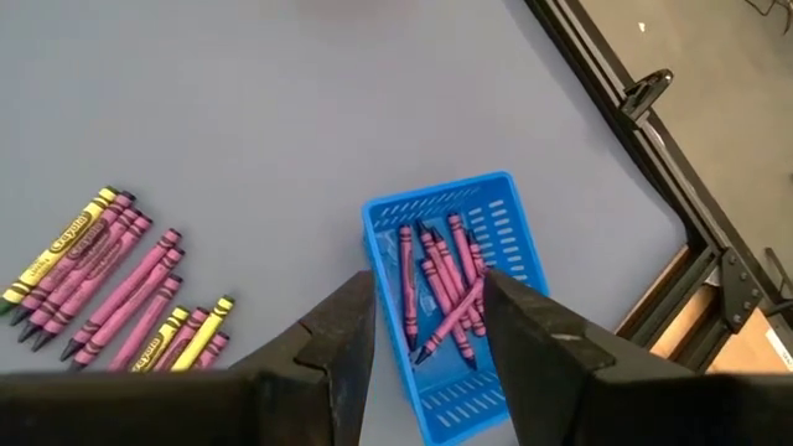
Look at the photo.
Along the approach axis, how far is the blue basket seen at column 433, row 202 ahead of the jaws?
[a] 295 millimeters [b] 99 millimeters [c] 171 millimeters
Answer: c
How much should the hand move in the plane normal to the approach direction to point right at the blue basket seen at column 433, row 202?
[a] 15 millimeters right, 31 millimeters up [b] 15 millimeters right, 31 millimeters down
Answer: b
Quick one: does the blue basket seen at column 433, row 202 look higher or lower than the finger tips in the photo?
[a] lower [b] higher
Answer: b
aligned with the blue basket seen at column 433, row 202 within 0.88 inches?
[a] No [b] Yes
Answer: a
